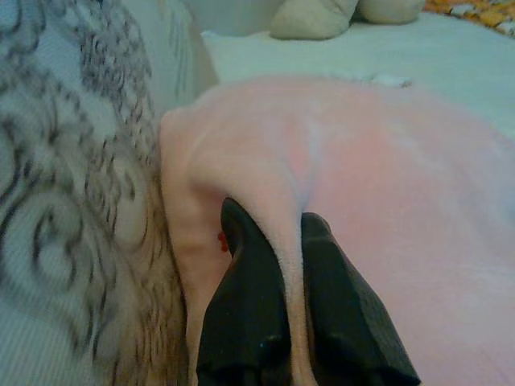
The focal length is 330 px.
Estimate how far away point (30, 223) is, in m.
0.09
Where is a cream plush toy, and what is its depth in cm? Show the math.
Position in the image: (301, 19)
Edges: (273, 19), (414, 19)
Span in the image = 414 - 273 = 141 px
True span ~ 43.5 cm
Distance = focal length * true span / span in the image = 330 * 43.5 / 141 = 101.8 cm
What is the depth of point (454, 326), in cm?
9.6
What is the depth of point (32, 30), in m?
0.12
